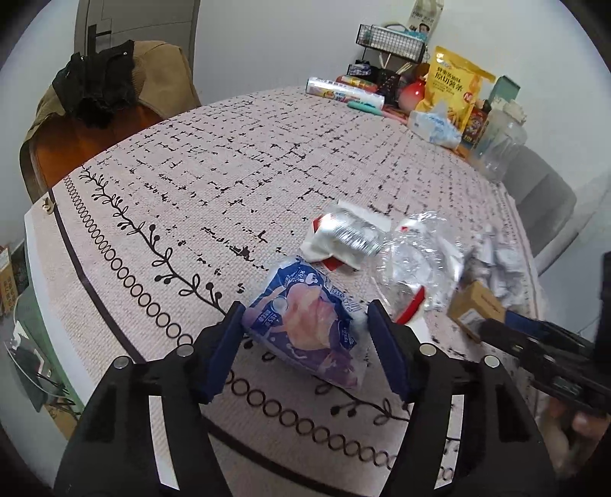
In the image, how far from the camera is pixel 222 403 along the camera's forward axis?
103 mm

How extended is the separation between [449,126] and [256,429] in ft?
2.21

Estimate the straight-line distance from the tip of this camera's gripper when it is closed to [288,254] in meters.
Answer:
0.06

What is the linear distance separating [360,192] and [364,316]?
169mm

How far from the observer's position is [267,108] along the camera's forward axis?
0.39 meters

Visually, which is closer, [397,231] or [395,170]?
[397,231]

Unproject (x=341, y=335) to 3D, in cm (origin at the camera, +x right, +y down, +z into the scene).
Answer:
(1.8, 4.6, 11.3)

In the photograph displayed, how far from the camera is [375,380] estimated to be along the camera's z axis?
0.13 meters

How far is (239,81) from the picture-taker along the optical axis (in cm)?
115.1

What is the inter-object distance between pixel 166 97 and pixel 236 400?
61.3cm

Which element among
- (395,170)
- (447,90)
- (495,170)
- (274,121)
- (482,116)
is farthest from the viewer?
(482,116)

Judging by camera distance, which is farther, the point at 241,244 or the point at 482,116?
the point at 482,116

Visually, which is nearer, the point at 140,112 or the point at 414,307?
the point at 414,307

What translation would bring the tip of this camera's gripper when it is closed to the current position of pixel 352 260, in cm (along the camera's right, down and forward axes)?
(3.6, -2.2, 4.7)

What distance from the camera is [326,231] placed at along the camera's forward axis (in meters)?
0.17

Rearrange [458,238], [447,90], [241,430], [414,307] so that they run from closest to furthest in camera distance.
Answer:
[241,430], [414,307], [458,238], [447,90]

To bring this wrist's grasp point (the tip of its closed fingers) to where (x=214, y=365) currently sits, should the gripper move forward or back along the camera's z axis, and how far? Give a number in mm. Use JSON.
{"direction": "back", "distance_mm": 59}

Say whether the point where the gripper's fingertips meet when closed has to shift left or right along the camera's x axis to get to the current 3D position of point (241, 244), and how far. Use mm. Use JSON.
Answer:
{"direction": "left", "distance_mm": 49}

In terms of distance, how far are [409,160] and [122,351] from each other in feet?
1.45

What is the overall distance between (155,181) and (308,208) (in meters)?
0.17

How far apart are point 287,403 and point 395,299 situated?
11.2 cm

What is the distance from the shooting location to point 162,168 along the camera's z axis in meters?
0.22

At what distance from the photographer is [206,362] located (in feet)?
0.23

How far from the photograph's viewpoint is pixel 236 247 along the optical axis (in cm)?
17.6

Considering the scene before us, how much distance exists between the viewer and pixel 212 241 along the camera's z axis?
6.86 inches

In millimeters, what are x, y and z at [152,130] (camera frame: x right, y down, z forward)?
(-240, -180, 281)

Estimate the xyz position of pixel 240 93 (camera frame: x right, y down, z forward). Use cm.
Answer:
(-40.4, -94.2, 120.6)
